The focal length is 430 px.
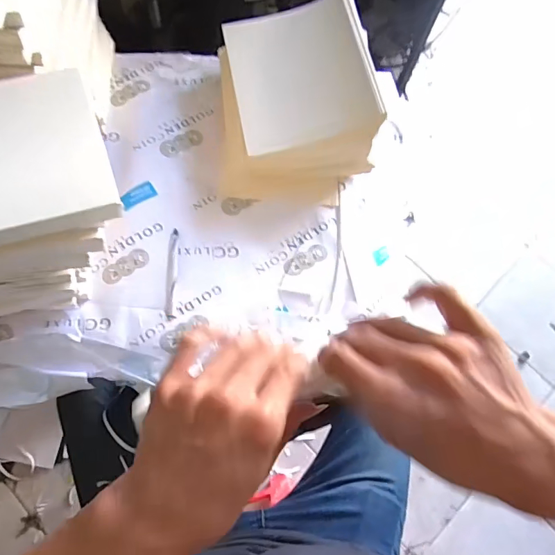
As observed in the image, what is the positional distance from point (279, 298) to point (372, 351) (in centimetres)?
30.7

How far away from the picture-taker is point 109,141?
0.610 m

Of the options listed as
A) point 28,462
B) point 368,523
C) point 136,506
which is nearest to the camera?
point 136,506

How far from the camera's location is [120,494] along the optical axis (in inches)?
8.48

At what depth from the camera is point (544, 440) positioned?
8.75 inches

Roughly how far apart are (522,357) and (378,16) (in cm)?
106.5

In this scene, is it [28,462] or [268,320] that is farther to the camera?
[28,462]

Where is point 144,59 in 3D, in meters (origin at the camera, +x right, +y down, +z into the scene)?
(-0.209, -0.339, 0.684)

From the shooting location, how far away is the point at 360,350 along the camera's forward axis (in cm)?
25.4

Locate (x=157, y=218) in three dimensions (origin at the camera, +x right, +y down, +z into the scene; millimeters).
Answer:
(-163, -79, 576)

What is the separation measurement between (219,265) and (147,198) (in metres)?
0.139

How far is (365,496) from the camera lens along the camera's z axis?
1.814 feet

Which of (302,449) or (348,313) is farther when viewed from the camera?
(302,449)

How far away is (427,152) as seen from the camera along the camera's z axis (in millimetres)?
1475

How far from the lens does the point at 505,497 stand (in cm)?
23.1

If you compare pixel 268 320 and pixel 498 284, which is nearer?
pixel 268 320

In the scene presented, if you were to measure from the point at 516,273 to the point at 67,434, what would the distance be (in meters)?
1.302

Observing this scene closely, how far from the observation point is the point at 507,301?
1.328m

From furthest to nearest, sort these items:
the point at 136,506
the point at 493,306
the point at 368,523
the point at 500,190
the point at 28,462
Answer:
1. the point at 500,190
2. the point at 493,306
3. the point at 28,462
4. the point at 368,523
5. the point at 136,506

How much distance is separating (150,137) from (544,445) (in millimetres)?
587

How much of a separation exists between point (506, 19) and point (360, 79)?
178.4 cm

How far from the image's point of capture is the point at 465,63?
1.844 m

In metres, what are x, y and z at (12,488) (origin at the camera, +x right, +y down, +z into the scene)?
(-0.668, 0.530, 0.998)
